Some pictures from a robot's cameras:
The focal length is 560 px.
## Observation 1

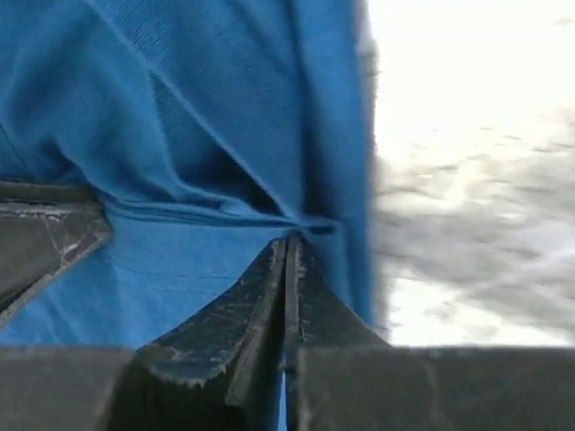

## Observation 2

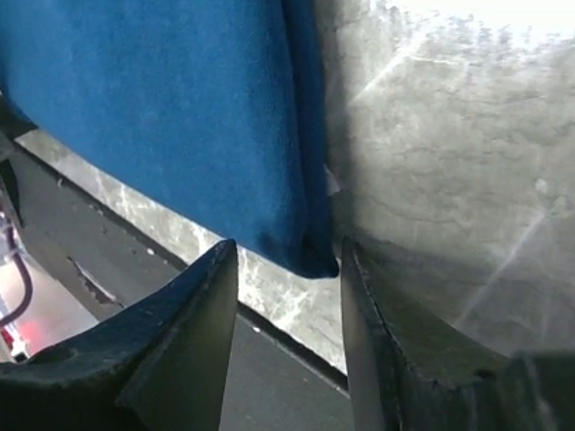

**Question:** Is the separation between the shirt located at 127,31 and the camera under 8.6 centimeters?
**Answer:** nope

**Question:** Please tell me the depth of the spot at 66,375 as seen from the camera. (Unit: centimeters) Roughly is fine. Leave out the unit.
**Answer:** 6

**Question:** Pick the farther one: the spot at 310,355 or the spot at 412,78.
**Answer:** spot at 310,355

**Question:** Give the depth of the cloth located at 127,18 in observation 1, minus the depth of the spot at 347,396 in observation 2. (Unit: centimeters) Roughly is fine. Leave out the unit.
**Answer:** -6

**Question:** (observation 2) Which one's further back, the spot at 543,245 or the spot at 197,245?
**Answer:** spot at 197,245

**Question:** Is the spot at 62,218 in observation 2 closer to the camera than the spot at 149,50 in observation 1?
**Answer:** nope

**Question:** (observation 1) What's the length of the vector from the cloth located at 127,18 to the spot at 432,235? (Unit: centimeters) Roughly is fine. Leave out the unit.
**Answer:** 9

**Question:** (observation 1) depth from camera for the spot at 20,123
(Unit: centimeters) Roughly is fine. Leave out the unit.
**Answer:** 19

